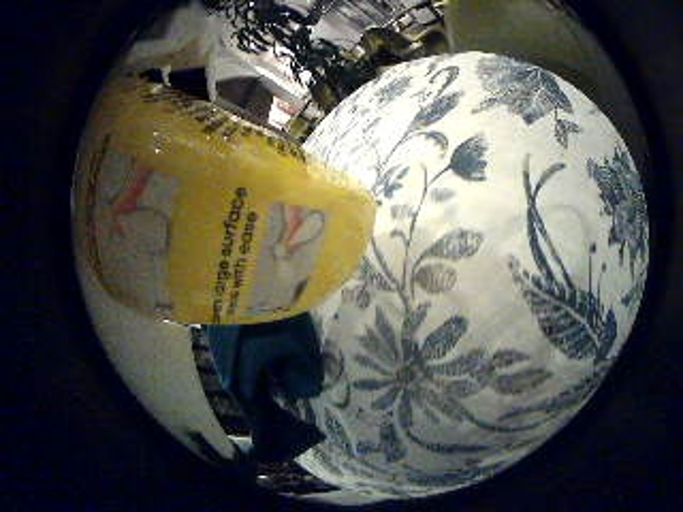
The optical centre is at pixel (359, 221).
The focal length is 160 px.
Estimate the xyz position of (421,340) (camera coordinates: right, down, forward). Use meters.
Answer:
(0.035, 0.078, 0.079)

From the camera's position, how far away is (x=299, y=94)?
326.0 cm

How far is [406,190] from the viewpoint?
131 mm

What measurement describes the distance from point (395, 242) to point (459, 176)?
0.220ft

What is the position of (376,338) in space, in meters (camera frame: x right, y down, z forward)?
(0.009, 0.092, 0.100)

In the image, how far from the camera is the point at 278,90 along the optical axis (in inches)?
123.75

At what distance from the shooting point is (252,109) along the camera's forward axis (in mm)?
3175

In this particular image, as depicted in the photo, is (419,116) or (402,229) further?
(419,116)

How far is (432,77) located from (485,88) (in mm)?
87

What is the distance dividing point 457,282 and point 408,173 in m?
0.09

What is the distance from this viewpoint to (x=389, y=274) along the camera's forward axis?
11.4cm

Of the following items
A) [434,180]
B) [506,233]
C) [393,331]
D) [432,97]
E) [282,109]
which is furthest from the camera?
[282,109]

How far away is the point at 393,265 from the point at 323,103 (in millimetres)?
2025

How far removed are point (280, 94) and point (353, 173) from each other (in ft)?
15.82

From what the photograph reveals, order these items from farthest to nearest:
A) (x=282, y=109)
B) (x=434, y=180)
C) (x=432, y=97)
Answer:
(x=282, y=109)
(x=432, y=97)
(x=434, y=180)

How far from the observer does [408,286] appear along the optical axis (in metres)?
0.10

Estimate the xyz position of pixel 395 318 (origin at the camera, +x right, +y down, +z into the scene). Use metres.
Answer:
(0.021, 0.072, 0.097)

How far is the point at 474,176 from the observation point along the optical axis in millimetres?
92

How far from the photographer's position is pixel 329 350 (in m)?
0.12

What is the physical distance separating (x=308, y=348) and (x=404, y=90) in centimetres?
33.0

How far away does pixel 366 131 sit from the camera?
0.22 meters

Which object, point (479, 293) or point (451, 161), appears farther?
point (451, 161)

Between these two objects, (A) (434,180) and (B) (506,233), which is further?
(A) (434,180)
